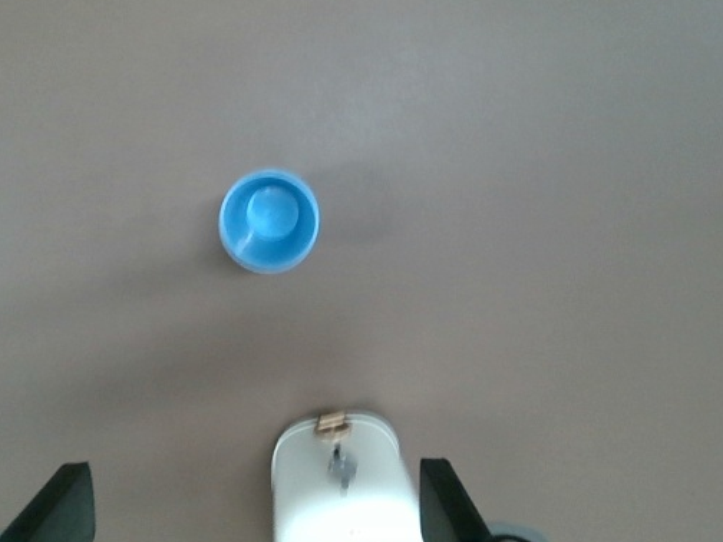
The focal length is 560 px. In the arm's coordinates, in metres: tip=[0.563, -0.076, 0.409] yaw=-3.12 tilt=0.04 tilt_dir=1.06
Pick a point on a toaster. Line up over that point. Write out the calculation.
Toaster: at (343, 509)
Spot straight below the gripper: (286, 266)
Error right in the image ≈ 0.047 m
Error up in the image ≈ -0.177 m
Image right, in the arm's axes = (cos(yaw), sin(yaw)) = (cos(-3.12), sin(-3.12)) = (-1.000, -0.022)
Image up, in the arm's axes = (-sin(yaw), cos(yaw)) = (0.022, -1.000)
Move = error right * image right + error up * image up = 0.047 * (-1.000, -0.022) + (-0.177) * (0.022, -1.000) = (-0.051, 0.176) m
Target = tip + move = (0.563, -0.076) + (-0.051, 0.176) = (0.512, 0.100) m
Distance to move = sqrt((-0.051)^2 + 0.176^2) = 0.183 m
Lined up before moving (within 0.02 m)? 0.183 >= 0.02, so no
